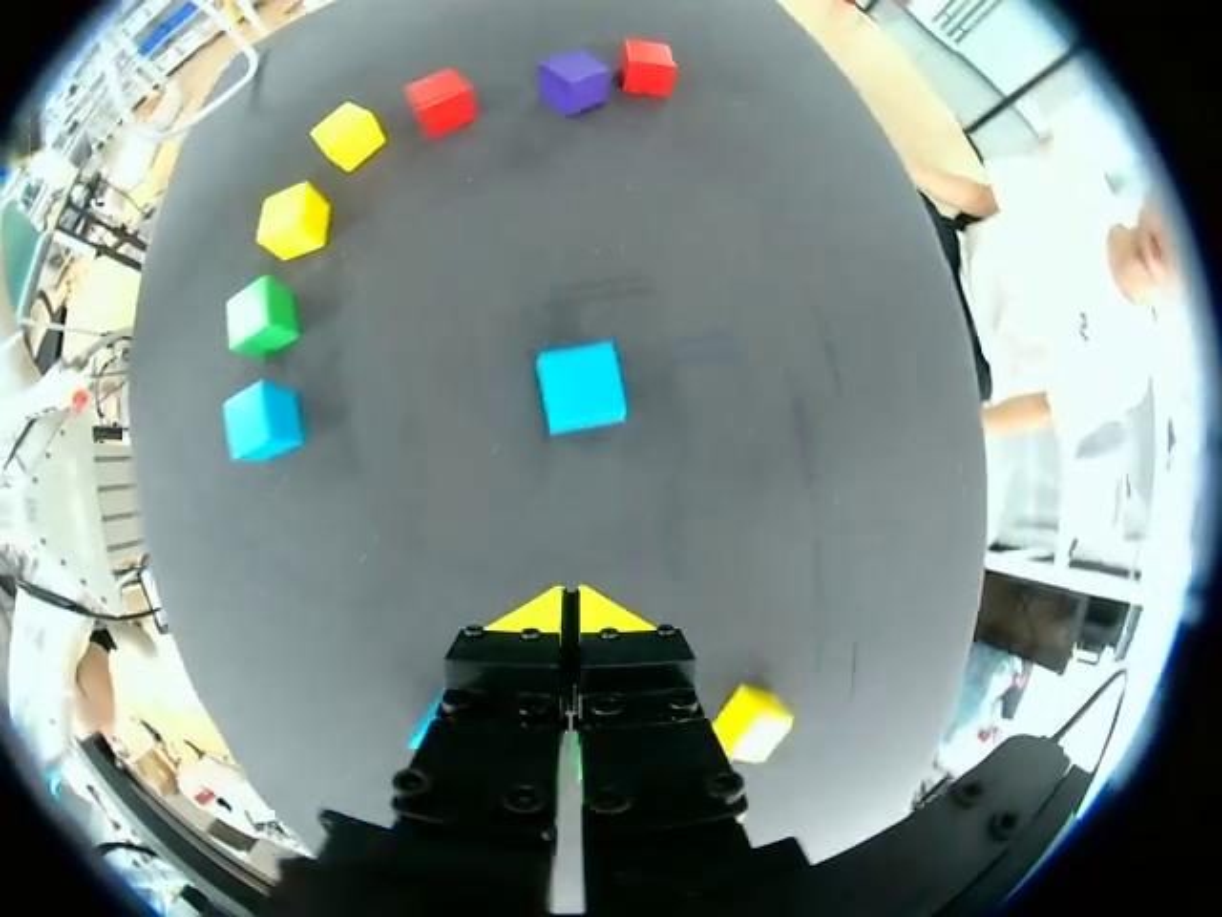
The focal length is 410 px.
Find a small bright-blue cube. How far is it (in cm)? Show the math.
Position in the image: (579, 377)
Edge pixels: (573, 347), (589, 426)
Apparent span = sqrt((589 - 573)^2 + (426 - 347)^2) = 81 px
Actual span: about 3.1 cm
Depth = focal length * actual span / apparent span = 410 * 3.1 / 81 = 15.7 cm
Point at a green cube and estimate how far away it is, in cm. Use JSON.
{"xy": [260, 314], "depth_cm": 14.2}
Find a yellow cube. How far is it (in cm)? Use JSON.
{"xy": [294, 218], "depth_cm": 14.4}
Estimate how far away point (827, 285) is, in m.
0.191
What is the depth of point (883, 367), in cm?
19.4
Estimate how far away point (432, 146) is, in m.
0.177
